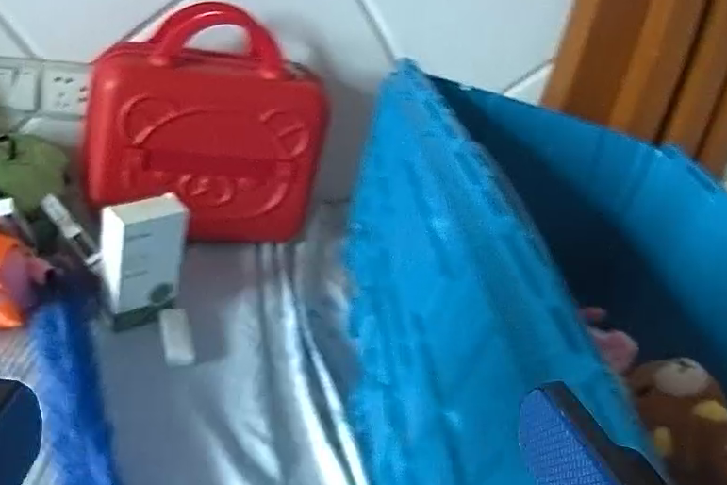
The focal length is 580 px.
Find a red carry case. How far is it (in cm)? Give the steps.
Location: (208, 138)
Edges: (85, 104), (325, 138)
Size in pixels = √((325 − 85)² + (138 − 104)²) = 242 px
True size ≈ 28.8 cm
Depth = focal length × true size ÷ size in pixels = 580 × 28.8 ÷ 242 = 69.0 cm
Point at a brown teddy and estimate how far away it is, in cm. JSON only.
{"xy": [699, 421], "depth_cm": 30.3}
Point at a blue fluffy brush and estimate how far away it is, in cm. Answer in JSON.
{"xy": [81, 421], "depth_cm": 43.7}
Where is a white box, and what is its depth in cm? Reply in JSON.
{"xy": [142, 256], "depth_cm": 54.8}
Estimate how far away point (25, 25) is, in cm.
70.3
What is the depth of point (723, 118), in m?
0.85
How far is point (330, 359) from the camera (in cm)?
61.0
